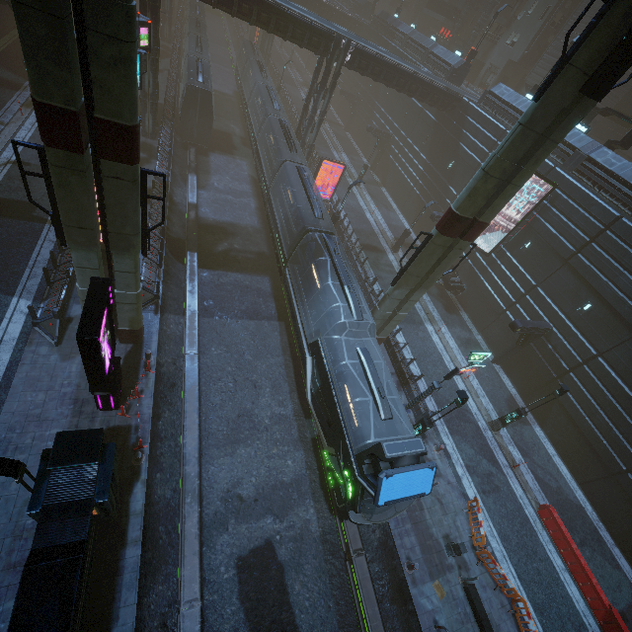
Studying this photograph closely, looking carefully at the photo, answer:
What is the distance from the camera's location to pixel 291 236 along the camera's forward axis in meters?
22.0

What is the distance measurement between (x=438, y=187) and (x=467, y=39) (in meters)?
27.7

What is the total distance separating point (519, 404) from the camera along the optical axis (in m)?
23.2

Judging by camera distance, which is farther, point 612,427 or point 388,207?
point 388,207

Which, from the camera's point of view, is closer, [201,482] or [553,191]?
[201,482]

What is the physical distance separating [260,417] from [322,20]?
29.8 m

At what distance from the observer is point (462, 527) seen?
15570 millimetres

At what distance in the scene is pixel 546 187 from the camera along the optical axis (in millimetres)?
22844

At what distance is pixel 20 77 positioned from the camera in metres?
25.9

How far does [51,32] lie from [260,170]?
2260cm

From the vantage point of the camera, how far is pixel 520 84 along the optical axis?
1559 inches

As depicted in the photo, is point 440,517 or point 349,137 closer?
point 440,517

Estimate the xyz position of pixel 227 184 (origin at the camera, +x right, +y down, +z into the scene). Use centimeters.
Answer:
(-822, -1227, 2941)

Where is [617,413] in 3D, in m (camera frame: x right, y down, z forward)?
(17.74, 5.72, 18.58)

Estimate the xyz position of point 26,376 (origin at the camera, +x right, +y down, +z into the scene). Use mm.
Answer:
(-11701, 2452, 12758)

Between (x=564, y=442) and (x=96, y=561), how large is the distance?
26.1 metres

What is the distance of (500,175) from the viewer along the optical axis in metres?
12.3

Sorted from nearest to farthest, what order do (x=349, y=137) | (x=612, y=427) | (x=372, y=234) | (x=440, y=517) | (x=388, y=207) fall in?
(x=440, y=517) → (x=612, y=427) → (x=372, y=234) → (x=388, y=207) → (x=349, y=137)

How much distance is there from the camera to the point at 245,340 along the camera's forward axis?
62.8 ft

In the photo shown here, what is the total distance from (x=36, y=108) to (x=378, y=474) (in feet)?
46.2

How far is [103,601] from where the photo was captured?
9742mm

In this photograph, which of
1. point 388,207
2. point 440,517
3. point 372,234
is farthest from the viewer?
point 388,207

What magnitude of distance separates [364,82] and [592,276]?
4290 centimetres
